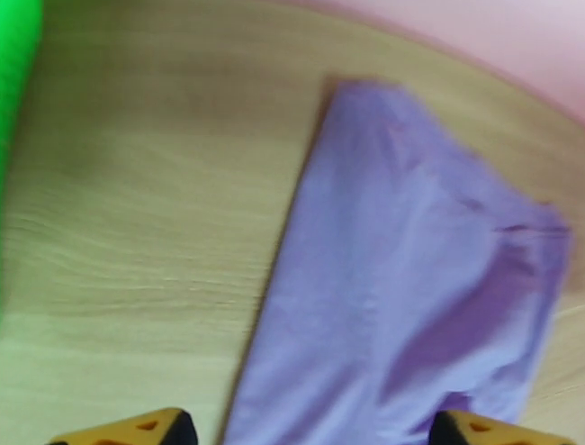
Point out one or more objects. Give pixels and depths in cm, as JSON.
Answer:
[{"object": "cloth", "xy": [411, 277], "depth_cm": 20.1}]

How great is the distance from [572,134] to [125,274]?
406 millimetres

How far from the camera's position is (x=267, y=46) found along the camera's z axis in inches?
7.70

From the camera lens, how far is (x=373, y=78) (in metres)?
0.216

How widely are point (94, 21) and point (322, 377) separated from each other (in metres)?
0.232

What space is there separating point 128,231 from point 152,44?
100mm

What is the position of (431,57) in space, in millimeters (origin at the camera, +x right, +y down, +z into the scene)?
(96, -118, 235)

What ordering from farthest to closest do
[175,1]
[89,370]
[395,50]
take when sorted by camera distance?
[395,50], [175,1], [89,370]

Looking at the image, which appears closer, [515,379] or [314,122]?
[314,122]

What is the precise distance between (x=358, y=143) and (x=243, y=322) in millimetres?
107

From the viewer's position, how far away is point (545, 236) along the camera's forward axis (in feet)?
0.852

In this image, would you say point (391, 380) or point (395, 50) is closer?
point (391, 380)

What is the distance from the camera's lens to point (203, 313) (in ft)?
0.578

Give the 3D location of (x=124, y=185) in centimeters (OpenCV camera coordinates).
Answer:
(-8.1, -1.9, 16.8)

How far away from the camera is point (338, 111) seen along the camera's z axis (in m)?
0.196

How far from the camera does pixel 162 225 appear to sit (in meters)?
0.173

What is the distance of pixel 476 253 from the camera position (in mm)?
222

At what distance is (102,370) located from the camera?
157 millimetres
